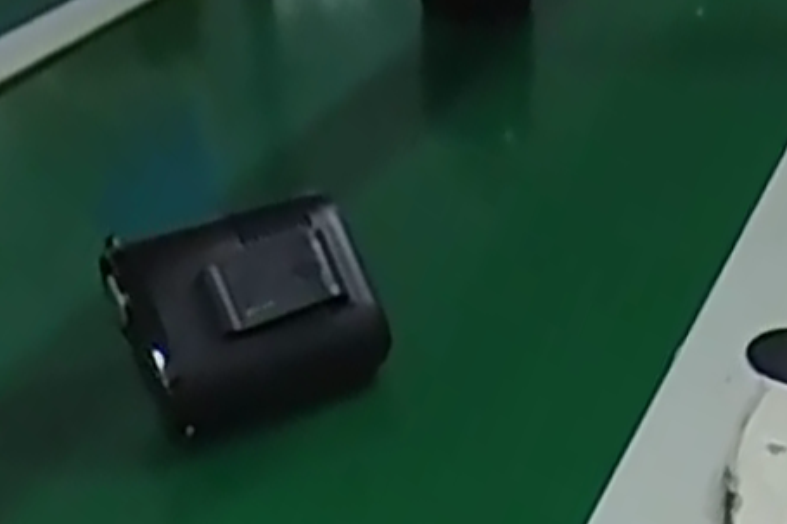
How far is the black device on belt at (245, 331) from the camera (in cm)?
43.5
